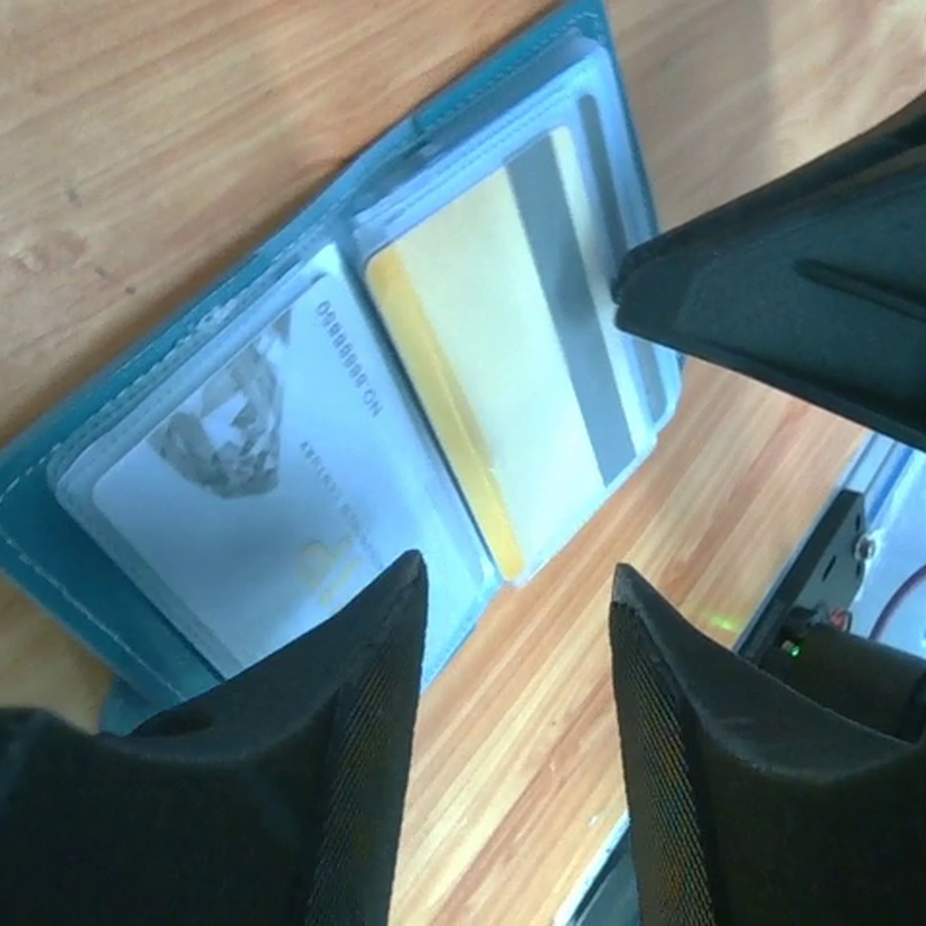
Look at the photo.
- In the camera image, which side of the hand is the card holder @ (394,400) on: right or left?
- left
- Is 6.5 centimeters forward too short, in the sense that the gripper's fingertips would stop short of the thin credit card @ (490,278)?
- no
